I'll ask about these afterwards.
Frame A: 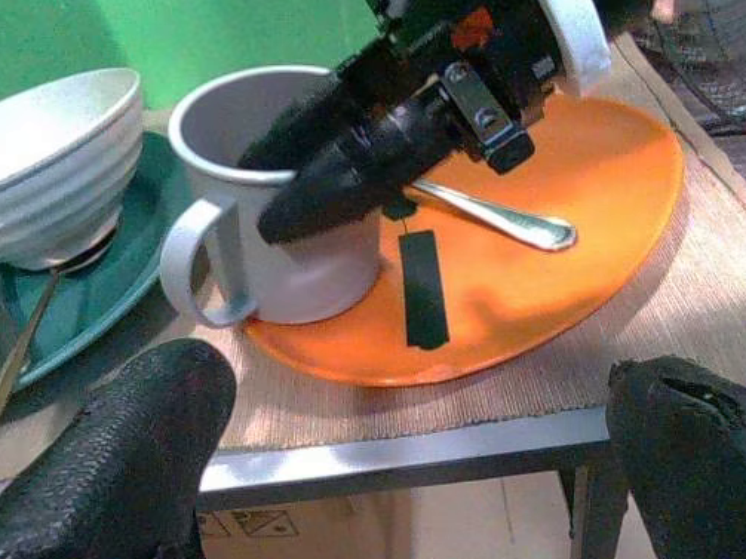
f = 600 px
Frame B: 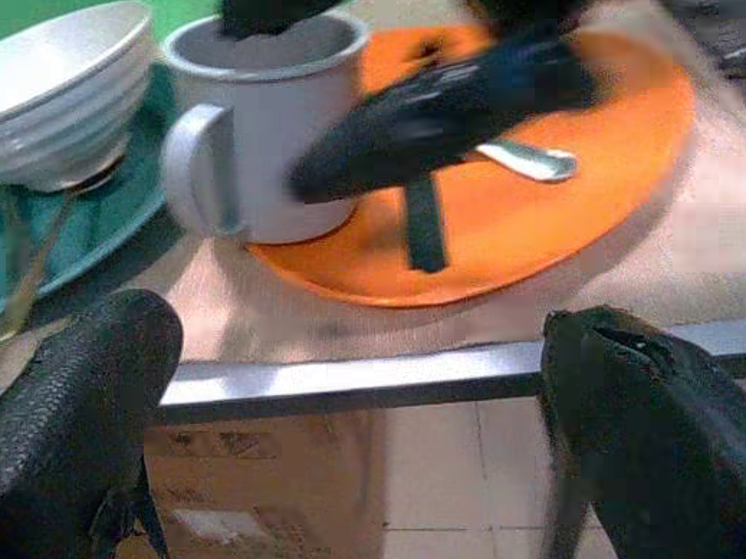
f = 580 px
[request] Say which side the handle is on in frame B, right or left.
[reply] Left
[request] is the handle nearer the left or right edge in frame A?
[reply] Left
